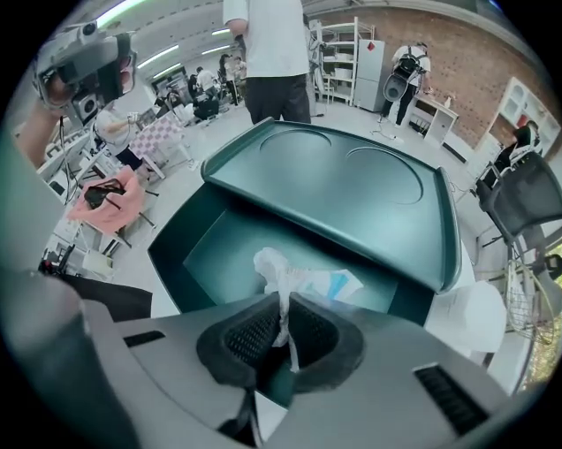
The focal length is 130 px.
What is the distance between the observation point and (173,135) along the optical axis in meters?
1.67

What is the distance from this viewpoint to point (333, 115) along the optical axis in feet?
7.92

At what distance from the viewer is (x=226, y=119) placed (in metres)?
3.25

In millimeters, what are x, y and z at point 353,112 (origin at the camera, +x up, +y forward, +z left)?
(2774, 2489, -1772)

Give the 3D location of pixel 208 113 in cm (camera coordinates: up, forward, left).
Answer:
(359.6, 332.6, 233.7)

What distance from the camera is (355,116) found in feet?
7.70

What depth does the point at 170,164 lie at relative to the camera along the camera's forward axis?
92.92 inches

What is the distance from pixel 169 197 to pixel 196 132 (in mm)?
2950

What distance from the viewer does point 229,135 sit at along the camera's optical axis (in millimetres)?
2484

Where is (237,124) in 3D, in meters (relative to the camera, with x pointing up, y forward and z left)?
(2.501, 2.815, 1.095)

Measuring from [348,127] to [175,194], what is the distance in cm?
319.2

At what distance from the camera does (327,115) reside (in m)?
2.44

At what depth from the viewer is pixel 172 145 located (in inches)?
122.56

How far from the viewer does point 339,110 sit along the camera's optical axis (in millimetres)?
2620
